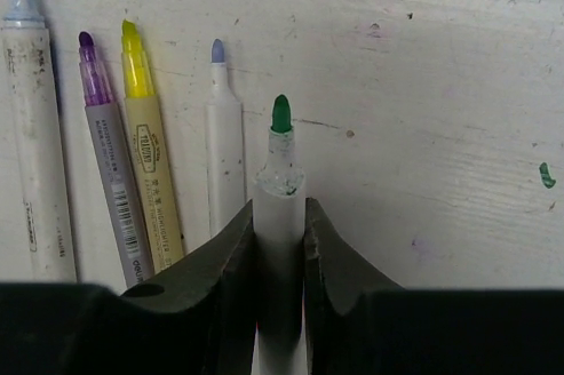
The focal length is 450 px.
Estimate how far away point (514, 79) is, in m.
0.133
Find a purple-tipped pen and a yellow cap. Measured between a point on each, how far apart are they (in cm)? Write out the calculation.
Purple-tipped pen: at (97, 85), depth ≈ 15.7 cm
Yellow cap: at (137, 79), depth ≈ 15.3 cm
Gap in the image plane ≈ 1.6 cm
Depth gap = 15.7 - 15.3 = 0.4 cm
Distance = √(gap in the image plane² + depth gap²) = √(1.6² + 0.4²) = 1.6 cm
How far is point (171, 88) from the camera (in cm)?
15.9
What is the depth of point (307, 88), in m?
0.148
